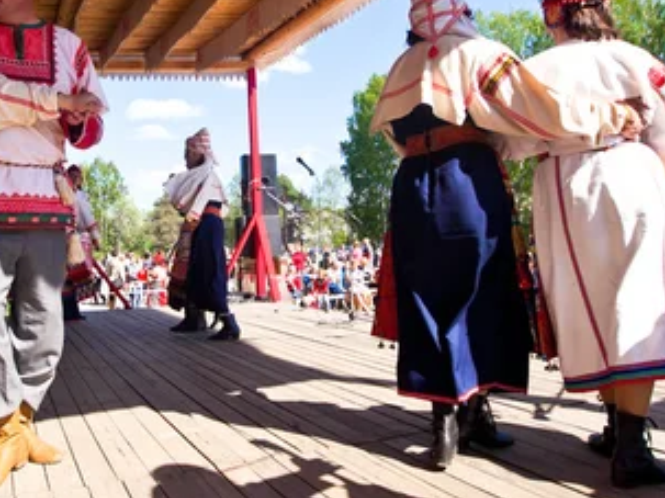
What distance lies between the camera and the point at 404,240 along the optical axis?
2.53 meters

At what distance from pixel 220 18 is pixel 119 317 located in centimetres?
368

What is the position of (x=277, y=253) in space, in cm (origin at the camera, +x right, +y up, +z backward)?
(-133, -8, -1492)

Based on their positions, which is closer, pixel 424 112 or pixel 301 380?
pixel 424 112

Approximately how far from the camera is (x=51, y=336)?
2.31 m

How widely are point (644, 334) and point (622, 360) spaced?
0.11 m

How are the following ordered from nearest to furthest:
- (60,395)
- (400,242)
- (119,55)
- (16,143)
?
(16,143), (400,242), (60,395), (119,55)

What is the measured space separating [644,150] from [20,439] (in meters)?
2.37

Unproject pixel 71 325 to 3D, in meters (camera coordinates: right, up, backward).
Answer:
(-2.81, -0.83, -6.59)

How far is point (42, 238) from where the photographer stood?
225 centimetres

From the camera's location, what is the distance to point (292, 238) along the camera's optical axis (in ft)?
86.5

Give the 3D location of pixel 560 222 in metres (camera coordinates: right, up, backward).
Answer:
(0.76, 0.10, -2.35)

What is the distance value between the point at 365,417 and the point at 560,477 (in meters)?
0.91

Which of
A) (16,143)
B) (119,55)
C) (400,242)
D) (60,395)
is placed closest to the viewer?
(16,143)

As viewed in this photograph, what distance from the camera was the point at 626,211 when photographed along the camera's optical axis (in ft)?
7.28

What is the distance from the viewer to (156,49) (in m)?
7.55

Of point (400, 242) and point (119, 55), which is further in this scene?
point (119, 55)

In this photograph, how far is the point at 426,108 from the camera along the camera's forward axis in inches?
97.9

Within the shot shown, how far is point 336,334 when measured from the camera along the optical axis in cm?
557

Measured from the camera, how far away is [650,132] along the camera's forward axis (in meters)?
2.37

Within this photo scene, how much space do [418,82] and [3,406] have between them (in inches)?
73.3

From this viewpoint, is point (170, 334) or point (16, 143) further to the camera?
point (170, 334)

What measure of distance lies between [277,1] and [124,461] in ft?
16.2
